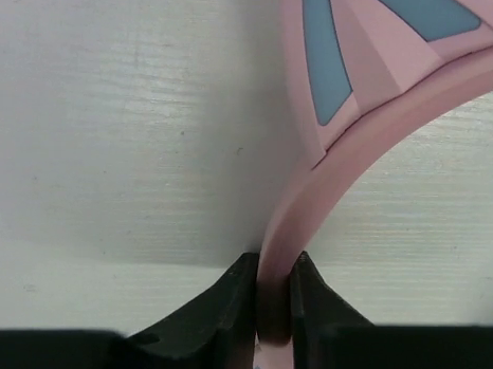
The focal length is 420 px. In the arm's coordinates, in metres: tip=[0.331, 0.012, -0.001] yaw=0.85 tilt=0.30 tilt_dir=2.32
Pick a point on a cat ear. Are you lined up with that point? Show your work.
Cat ear: at (371, 23)
Where the gripper would land: (272, 259)
Gap right in the picture ~ 0.022 m
Gap up in the picture ~ 0.083 m
Picture right, in the arm's axes = (cos(yaw), sin(yaw)) = (cos(0.85), sin(0.85)) = (0.660, 0.751)
Picture up, in the arm's axes = (-sin(yaw), cos(yaw)) = (-0.751, 0.660)
Move = gap right * picture right + gap up * picture up = 0.022 * (0.660, 0.751) + 0.083 * (-0.751, 0.660) = (-0.048, 0.071) m
Target = tip + move = (0.331, 0.012) + (-0.048, 0.071) = (0.283, 0.083) m
Length of the move = sqrt((-0.048)**2 + 0.071**2) = 0.086 m
Lined up (within 0.02 m)? 0.086 >= 0.02, so no
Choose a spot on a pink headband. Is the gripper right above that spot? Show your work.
Pink headband: at (397, 38)
Where the gripper would land: (272, 259)
Gap right in the picture ~ 0.028 m
Gap up in the picture ~ 0.080 m
Picture right, in the arm's axes = (cos(yaw), sin(yaw)) = (cos(0.85), sin(0.85)) = (0.660, 0.751)
Picture up, in the arm's axes = (-sin(yaw), cos(yaw)) = (-0.751, 0.660)
Move = gap right * picture right + gap up * picture up = 0.028 * (0.660, 0.751) + 0.080 * (-0.751, 0.660) = (-0.042, 0.074) m
Target = tip + move = (0.331, 0.012) + (-0.042, 0.074) = (0.289, 0.086) m
Length of the move = sqrt((-0.042)**2 + 0.074**2) = 0.085 m
Lined up (within 0.02 m)? 0.085 >= 0.02, so no
